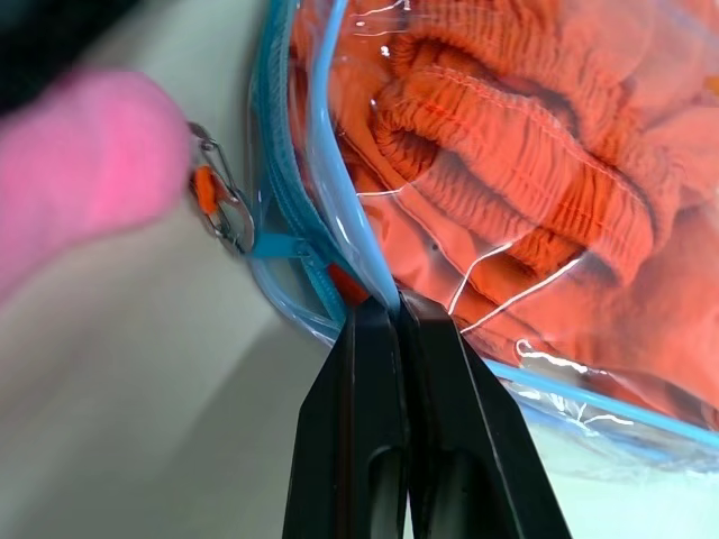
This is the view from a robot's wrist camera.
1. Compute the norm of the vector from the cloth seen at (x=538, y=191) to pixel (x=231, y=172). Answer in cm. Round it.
Roughly 8 cm in a straight line.
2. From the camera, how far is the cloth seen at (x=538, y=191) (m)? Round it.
The cloth seen at (x=538, y=191) sits about 0.12 m away.
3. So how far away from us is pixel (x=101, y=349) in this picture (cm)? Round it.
I'd estimate 10 cm.
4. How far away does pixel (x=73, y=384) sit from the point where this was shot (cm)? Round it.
About 10 cm.
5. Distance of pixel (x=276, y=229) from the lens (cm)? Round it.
Looks like 11 cm.
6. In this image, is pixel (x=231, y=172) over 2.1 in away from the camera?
yes
